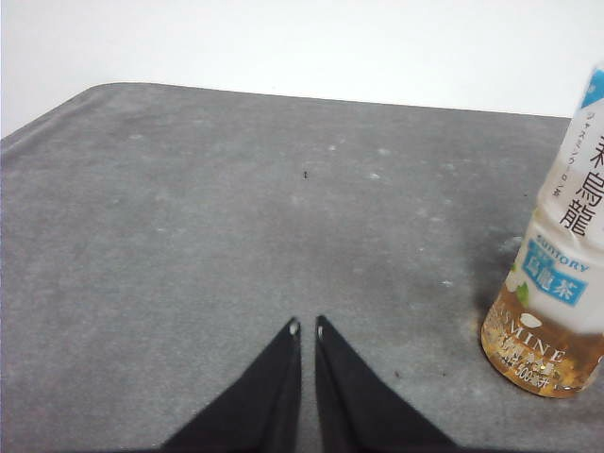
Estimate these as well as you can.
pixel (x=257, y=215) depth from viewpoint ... 38.8cm
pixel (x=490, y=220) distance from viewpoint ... 40.8cm
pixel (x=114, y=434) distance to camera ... 21.2cm
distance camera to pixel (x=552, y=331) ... 21.6cm
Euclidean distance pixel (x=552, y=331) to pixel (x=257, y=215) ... 24.9cm
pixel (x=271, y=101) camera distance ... 66.4cm
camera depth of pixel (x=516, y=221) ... 40.9cm
